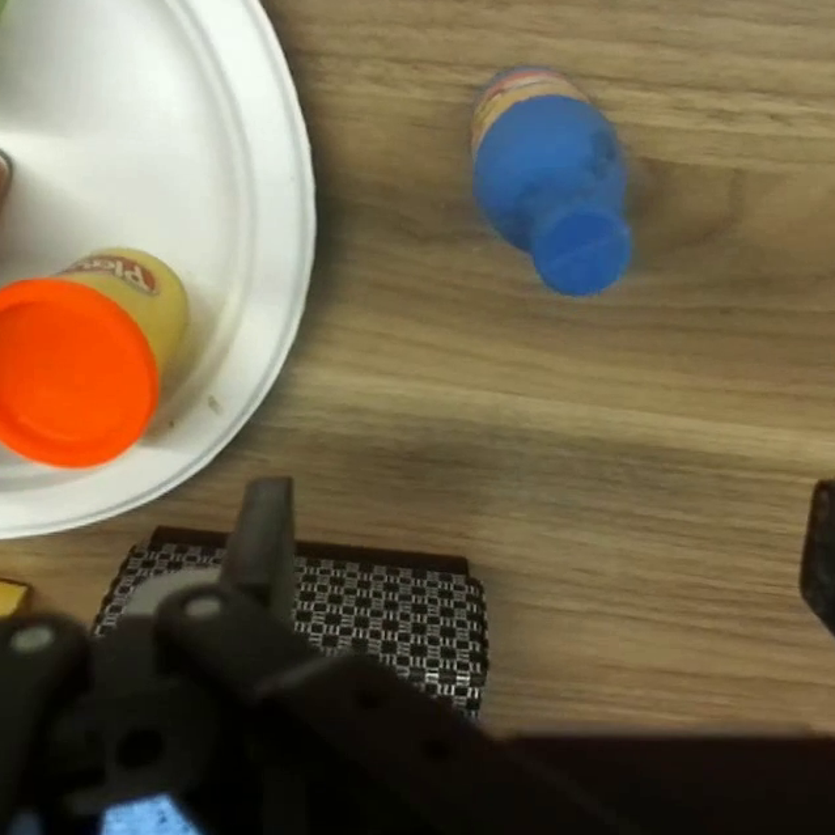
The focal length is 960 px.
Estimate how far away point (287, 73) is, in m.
0.243
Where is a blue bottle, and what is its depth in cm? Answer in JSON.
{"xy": [551, 169], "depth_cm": 18.3}
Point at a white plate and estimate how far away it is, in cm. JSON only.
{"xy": [121, 84], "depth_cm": 26.5}
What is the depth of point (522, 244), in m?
0.193
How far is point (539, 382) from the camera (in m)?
0.296
